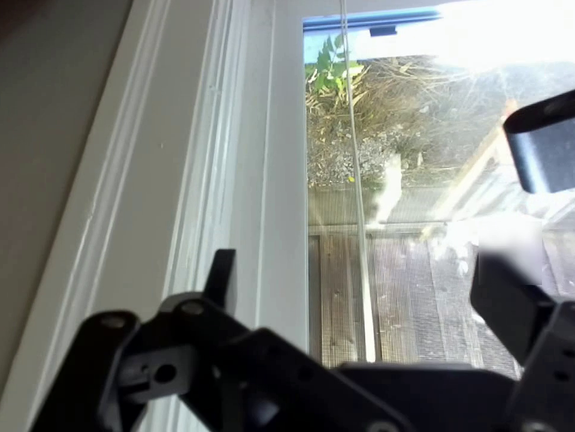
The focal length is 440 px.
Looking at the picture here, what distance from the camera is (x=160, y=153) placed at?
33.1 centimetres

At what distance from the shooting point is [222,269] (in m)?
0.137

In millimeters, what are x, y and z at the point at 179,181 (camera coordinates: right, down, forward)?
(-79, -25, 317)

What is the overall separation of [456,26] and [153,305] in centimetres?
45.4

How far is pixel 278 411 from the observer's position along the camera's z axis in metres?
0.081

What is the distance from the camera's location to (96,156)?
1.075 ft

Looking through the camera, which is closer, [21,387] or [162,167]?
[21,387]

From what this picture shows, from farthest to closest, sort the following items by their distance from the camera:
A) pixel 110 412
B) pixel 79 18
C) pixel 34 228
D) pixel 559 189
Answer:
pixel 79 18, pixel 34 228, pixel 559 189, pixel 110 412

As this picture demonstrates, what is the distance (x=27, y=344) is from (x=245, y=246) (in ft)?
0.516

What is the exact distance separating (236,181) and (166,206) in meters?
0.082

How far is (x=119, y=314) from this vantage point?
0.107 metres

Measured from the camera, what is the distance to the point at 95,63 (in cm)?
40.0

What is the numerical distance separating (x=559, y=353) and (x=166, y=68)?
36.5cm

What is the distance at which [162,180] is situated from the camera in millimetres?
318

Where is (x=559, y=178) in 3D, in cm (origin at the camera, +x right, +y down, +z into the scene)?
(11.5, -1.6, 19.0)

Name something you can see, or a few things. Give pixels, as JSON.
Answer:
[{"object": "window", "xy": [286, 150]}, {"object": "thin pale cord", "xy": [354, 141]}]

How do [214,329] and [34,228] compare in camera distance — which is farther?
[34,228]

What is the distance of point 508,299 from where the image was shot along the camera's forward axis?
0.453 ft
